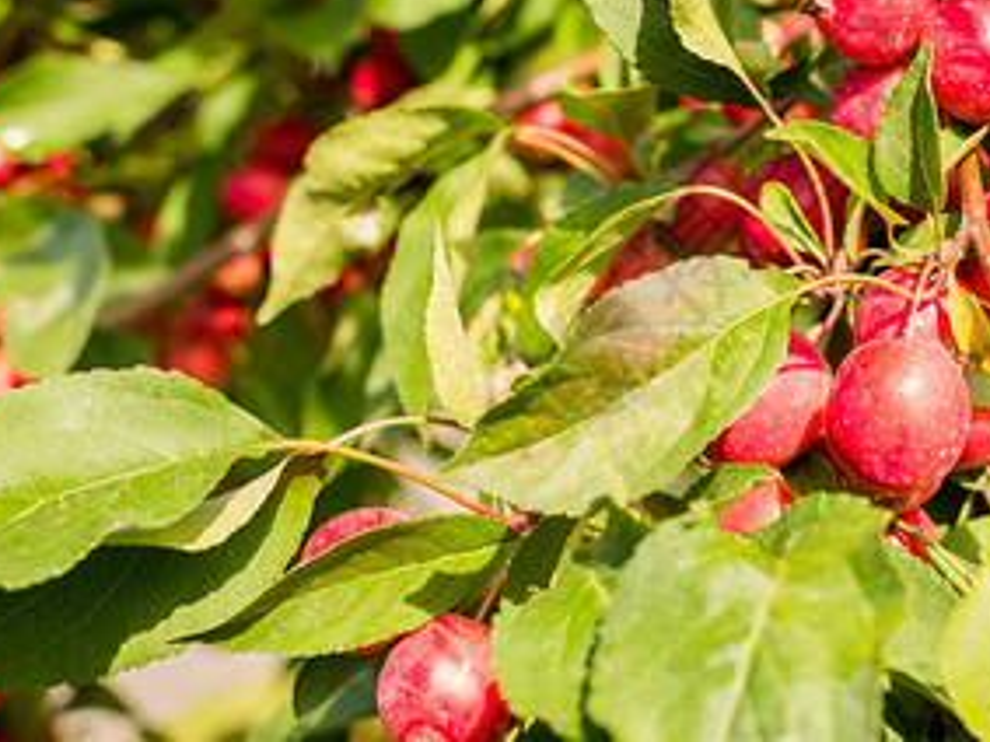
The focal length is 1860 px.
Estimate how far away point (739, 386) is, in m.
0.300
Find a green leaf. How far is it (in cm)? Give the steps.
Pixel: (634, 390)
Edges: (488, 491), (792, 281)
Span in the image = sqrt((792 - 488)**2 + (491 - 281)**2) = 369 px
Physical span ~ 5.9 cm
Depth = focal length * physical span / span in the image = 1860 * 5.9 / 369 = 29.7 cm
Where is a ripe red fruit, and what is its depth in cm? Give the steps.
Pixel: (897, 418)
Edges: (876, 495), (918, 341)
Span in the image = sqrt((918 - 876)**2 + (495 - 341)**2) = 160 px
Physical span ~ 2.5 cm
Depth = focal length * physical span / span in the image = 1860 * 2.5 / 160 = 29.1 cm
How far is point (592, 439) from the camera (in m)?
0.295
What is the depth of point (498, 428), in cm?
29.3
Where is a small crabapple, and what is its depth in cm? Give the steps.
Pixel: (778, 414)
Edges: (736, 463), (823, 358)
Span in the image = sqrt((823 - 736)**2 + (463 - 358)**2) = 136 px
Physical span ~ 2.3 cm
Depth = focal length * physical span / span in the image = 1860 * 2.3 / 136 = 31.5 cm
